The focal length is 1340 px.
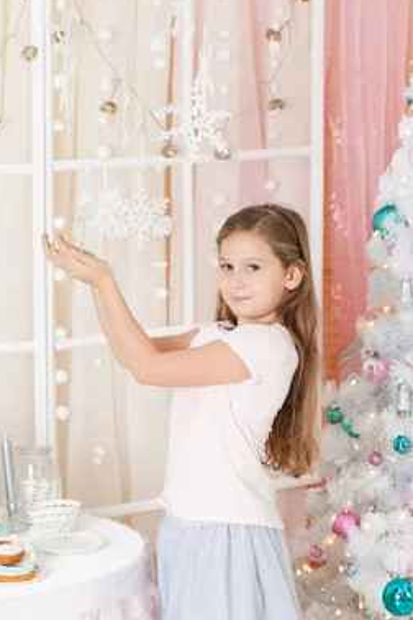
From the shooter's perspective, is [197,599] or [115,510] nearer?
[197,599]

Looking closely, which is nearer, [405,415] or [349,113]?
[405,415]

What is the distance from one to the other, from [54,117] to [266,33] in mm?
646

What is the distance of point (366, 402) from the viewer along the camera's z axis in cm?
320

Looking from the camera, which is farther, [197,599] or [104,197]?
[104,197]

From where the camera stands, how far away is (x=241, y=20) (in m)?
3.46

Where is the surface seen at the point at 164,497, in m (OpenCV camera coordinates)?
(-0.08, 0.37, 2.66)

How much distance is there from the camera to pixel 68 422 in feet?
10.9

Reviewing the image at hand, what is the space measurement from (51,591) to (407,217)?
4.18 ft

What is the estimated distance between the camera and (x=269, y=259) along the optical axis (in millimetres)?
2615

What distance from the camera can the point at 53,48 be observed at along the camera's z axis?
313 cm

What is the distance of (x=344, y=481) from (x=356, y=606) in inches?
13.2

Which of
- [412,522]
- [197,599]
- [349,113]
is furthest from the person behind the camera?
[349,113]

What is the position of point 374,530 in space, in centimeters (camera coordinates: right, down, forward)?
(39, 51, 307)

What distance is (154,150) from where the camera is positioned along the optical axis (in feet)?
11.0

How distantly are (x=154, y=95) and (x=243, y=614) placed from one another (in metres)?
1.39

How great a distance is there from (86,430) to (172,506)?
2.48 ft

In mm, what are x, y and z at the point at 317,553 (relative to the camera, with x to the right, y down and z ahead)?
(275, 605, 3291)

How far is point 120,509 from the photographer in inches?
131

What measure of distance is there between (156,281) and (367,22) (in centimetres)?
98

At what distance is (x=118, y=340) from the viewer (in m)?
2.51

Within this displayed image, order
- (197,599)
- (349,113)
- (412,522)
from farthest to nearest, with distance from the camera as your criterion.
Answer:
1. (349,113)
2. (412,522)
3. (197,599)

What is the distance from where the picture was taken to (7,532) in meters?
2.71
